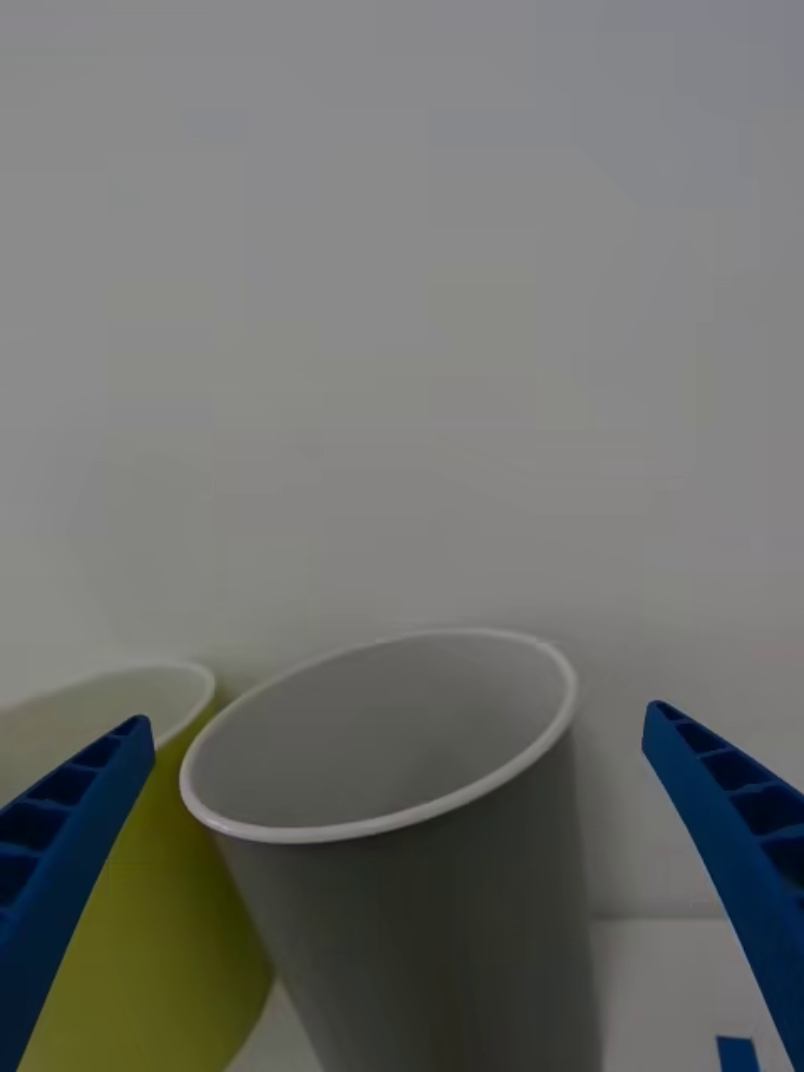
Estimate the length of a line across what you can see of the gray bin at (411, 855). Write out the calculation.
True size ≈ 16.1 cm
Edges: (232, 869), (579, 847)
Size in pixels = √((579 − 232)² + (869 − 847)²) = 348 px
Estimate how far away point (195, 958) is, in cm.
40.0
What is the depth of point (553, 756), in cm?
27.8
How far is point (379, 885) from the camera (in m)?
0.259
